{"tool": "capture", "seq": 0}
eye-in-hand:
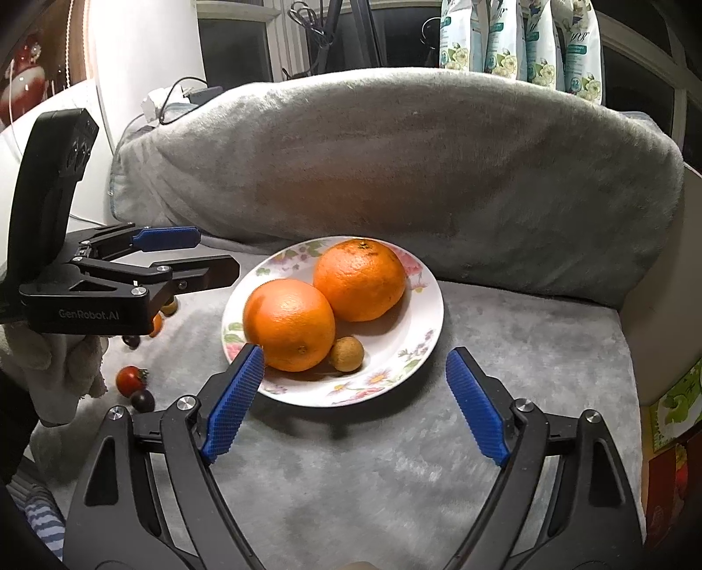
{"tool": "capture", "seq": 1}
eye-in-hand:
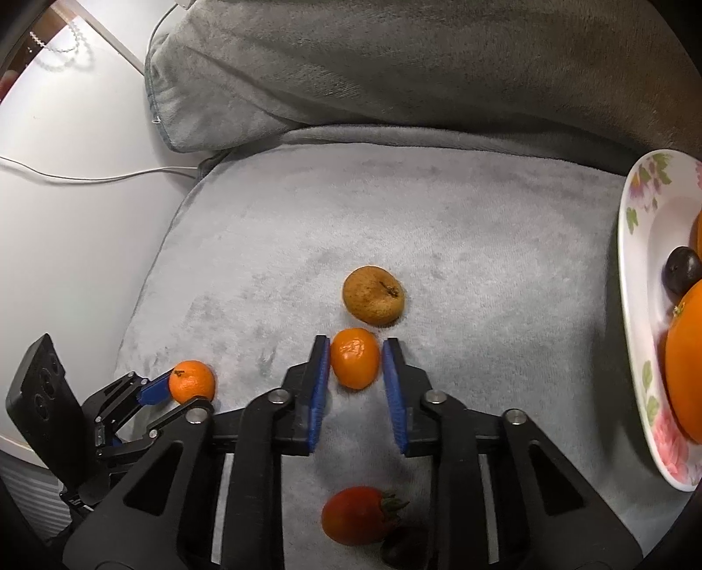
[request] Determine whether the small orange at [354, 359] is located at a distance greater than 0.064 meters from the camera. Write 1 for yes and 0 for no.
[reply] 1
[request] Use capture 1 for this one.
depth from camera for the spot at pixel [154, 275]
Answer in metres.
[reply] About 0.283 meters.
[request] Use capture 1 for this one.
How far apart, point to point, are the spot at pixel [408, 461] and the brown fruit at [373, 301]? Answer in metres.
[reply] About 0.076 meters.
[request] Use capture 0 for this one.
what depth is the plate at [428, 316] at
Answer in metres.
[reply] About 0.194 meters.
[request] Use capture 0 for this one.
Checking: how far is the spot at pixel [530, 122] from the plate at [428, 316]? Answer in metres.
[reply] About 0.168 meters.
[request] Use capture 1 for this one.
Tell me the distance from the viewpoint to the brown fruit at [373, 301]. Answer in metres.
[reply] About 0.117 meters.
